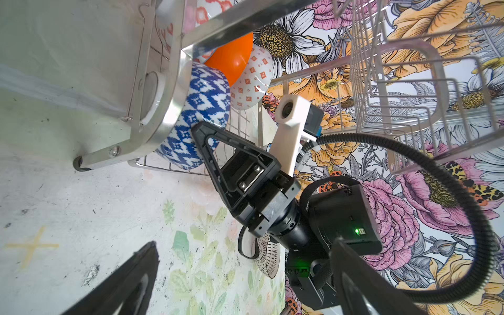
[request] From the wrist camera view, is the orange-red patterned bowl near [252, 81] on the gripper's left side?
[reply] no
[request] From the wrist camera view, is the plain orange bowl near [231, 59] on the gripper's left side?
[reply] yes
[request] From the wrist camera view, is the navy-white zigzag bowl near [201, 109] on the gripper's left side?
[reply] yes
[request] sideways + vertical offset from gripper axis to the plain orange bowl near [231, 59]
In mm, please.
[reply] The gripper should go 17 mm left and 84 mm up.
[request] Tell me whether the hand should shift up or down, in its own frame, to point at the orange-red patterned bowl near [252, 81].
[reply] Go up.
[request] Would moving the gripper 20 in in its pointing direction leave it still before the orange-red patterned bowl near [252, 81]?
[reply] no
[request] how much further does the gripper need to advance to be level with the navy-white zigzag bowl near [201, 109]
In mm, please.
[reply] 98 mm in the pointing direction.
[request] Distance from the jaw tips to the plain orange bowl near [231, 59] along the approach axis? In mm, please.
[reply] Approx. 215 mm.
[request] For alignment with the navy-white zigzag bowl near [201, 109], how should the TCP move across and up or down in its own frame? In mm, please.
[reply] You'd move 38 mm left and 48 mm up.
